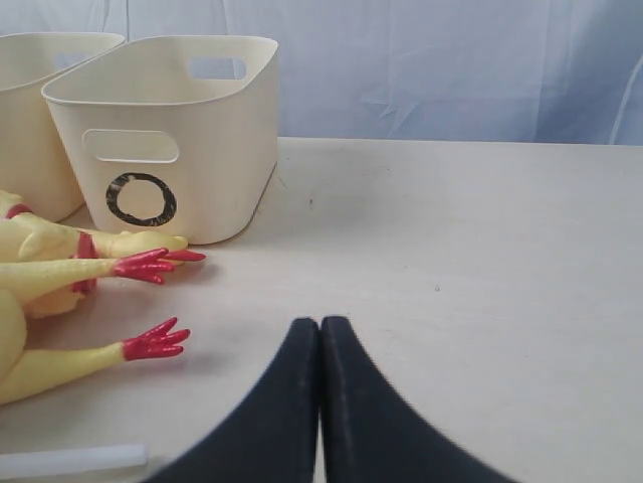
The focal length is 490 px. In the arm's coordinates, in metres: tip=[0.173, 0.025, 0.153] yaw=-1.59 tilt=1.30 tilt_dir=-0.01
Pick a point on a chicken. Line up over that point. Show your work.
Chicken: pixel (30, 372)
Going straight down, the gripper lands: below the image
Gap right in the image ≈ -0.195 m
Gap up in the image ≈ 0.134 m
Image right, in the arm's axes = (cos(yaw), sin(yaw)) = (cos(-1.59), sin(-1.59)) = (-0.019, -1.000)
Image up, in the arm's axes = (-sin(yaw), cos(yaw)) = (1.000, -0.019)
Move = gap right × image right + gap up × image up = -0.195 × (-0.019, -1.000) + 0.134 × (1.000, -0.019) = (0.138, 0.192) m
New position = tip + move = (0.173, 0.025) + (0.138, 0.192) = (0.311, 0.217) m
Distance to move = √(0.138² + 0.192²) = 0.236 m
Lined up before moving (within 0.02 m)? 0.236 ≥ 0.02, so no
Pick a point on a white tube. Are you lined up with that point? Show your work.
White tube: pixel (47, 463)
Going straight down, the gripper lands: below the image
Gap right in the image ≈ -0.151 m
Gap up in the image ≈ 0.067 m
Image right, in the arm's axes = (cos(yaw), sin(yaw)) = (cos(-1.59), sin(-1.59)) = (-0.019, -1.000)
Image up, in the arm's axes = (-sin(yaw), cos(yaw)) = (1.000, -0.019)
Move = gap right × image right + gap up × image up = -0.151 × (-0.019, -1.000) + 0.067 × (1.000, -0.019) = (0.070, 0.150) m
New position = tip + move = (0.173, 0.025) + (0.070, 0.150) = (0.243, 0.175) m
Distance to move = √(0.070² + 0.150²) = 0.166 m
Lined up (within 0.02 m)? 0.166 ≥ 0.02, so no
